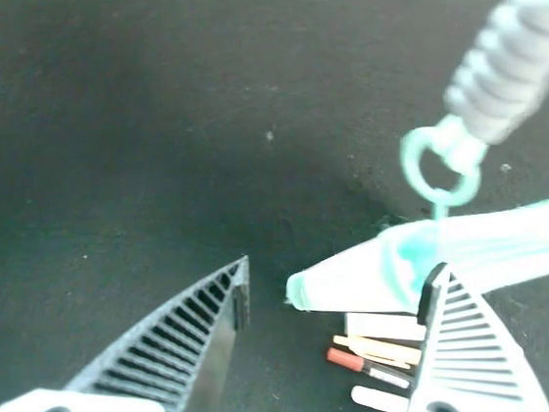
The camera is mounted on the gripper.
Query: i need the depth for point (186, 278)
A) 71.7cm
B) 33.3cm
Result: B
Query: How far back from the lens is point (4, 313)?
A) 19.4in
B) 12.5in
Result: B
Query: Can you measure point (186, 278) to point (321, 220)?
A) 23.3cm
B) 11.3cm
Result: B
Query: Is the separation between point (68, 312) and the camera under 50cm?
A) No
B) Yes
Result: B
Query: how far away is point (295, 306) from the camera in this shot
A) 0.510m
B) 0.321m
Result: B
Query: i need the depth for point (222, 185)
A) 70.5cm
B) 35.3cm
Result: B
